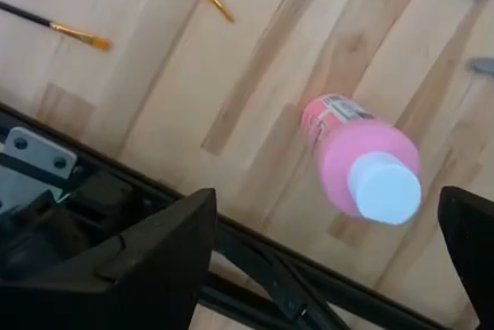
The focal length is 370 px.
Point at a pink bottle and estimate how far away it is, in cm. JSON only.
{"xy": [366, 152], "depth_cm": 16.5}
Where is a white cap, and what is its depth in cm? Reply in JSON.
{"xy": [384, 186], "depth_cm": 14.8}
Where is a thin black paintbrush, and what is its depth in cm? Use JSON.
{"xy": [84, 37], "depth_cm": 28.1}
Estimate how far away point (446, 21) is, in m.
0.293
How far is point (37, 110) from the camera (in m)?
0.292
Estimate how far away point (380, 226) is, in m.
0.334
